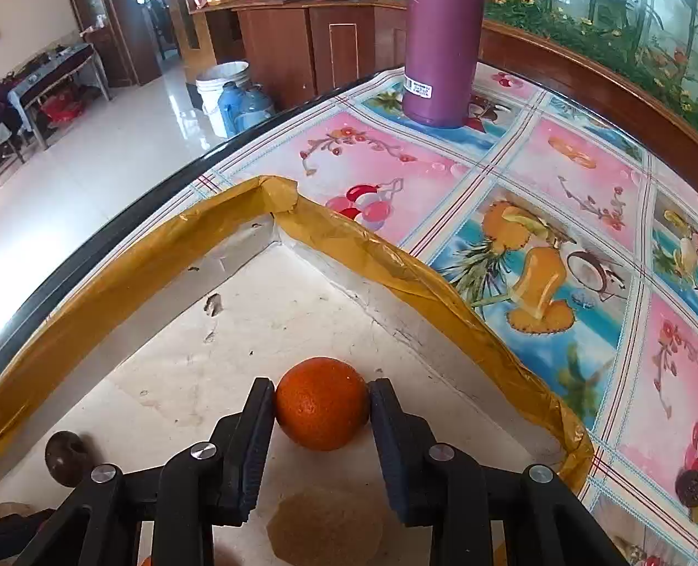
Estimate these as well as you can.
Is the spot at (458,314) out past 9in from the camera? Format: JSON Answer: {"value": false}
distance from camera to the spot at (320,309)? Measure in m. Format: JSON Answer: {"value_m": 0.158}
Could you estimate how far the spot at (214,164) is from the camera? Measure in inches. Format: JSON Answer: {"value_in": 8.9}
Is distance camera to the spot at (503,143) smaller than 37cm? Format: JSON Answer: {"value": true}
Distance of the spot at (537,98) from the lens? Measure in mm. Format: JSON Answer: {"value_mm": 297}
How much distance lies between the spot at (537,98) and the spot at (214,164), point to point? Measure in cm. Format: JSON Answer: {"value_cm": 34.3}
